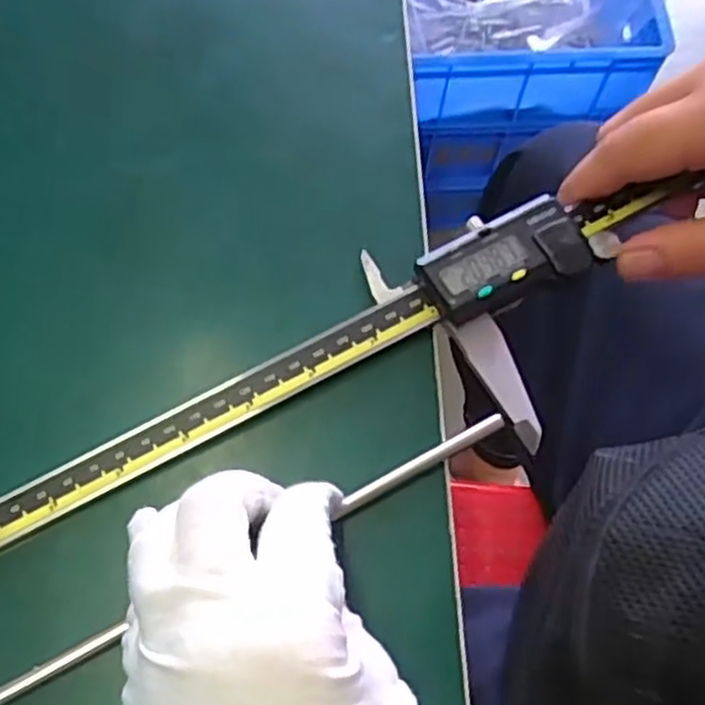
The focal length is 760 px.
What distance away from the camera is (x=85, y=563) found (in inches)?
9.51

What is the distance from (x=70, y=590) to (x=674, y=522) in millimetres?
263

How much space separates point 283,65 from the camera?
0.348m

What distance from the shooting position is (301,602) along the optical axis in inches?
7.46

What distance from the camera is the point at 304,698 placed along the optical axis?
174 millimetres

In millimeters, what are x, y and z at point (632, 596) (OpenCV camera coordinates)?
(120, 109, 332)

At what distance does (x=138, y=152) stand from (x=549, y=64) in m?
0.720

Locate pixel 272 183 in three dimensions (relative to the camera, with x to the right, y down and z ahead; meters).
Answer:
(-0.035, -0.067, 0.323)

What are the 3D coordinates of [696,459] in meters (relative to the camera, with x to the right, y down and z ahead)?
(0.159, 0.054, 0.371)

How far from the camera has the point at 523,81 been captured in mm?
947

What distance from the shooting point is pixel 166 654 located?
182 mm

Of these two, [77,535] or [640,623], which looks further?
[640,623]

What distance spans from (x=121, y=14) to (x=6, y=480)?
21.4 centimetres

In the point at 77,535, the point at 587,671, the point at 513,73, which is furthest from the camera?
the point at 513,73

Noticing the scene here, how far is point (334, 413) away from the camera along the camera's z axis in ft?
0.896

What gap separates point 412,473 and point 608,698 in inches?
6.16

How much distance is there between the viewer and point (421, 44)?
1.002 metres

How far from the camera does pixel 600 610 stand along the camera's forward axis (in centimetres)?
33.2

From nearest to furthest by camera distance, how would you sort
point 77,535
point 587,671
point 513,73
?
point 77,535 → point 587,671 → point 513,73

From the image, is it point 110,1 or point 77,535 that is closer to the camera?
point 77,535

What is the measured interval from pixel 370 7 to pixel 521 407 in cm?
20.1

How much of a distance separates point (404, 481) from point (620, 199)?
0.138 metres

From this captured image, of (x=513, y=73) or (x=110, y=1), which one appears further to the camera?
(x=513, y=73)
